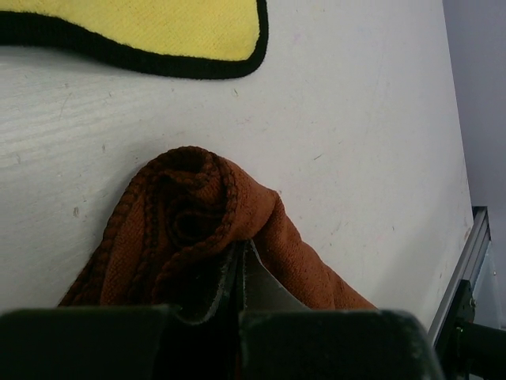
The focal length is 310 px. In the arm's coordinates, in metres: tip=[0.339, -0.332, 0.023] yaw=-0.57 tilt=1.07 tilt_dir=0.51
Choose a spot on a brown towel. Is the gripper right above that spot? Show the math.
Brown towel: at (190, 203)
Spot straight below the gripper: (218, 240)
Offset right in the picture ≈ -0.028 m
Offset up in the picture ≈ 0.019 m
Picture right, in the arm's axes = (cos(yaw), sin(yaw)) = (cos(-0.57), sin(-0.57)) = (0.842, -0.540)
Picture up, in the arm's axes = (-sin(yaw), cos(yaw)) = (0.540, 0.842)
Move = offset right × picture right + offset up × picture up = -0.028 × (0.842, -0.540) + 0.019 × (0.540, 0.842) = (-0.013, 0.031) m
Goal = tip + move = (0.339, -0.332) + (-0.013, 0.031) = (0.326, -0.301) m
Length of the move = √((-0.013)² + 0.031²) = 0.034 m
Lined up (within 0.02 m)? 0.034 ≥ 0.02, so no
